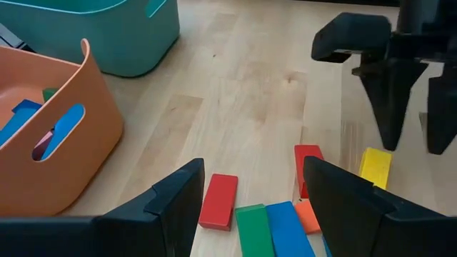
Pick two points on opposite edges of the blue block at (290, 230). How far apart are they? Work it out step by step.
Actual size ≈ 3.0 cm
Endpoints: (271, 235), (302, 228)
Size in pixels = √((302 - 271)² + (235 - 228)²) = 32 px
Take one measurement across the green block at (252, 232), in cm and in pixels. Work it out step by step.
Actual size ≈ 2.8 cm
Endpoints: (239, 235), (269, 230)
Size in pixels = √((269 - 239)² + (235 - 230)²) = 30 px
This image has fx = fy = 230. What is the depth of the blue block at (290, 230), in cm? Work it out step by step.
Depth = focal length × actual size / size in pixels = 230 × 3.0 / 32 = 21.6 cm
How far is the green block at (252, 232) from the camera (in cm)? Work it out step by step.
Depth = focal length × actual size / size in pixels = 230 × 2.8 / 30 = 21.5 cm
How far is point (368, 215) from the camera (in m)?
0.063
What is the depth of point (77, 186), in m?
0.249
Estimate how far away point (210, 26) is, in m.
0.428
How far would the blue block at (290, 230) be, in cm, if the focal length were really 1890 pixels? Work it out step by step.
Depth = focal length × actual size / size in pixels = 1890 × 3.0 / 32 = 177.2 cm
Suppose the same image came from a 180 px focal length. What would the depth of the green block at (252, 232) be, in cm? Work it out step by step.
Depth = focal length × actual size / size in pixels = 180 × 2.8 / 30 = 16.8 cm
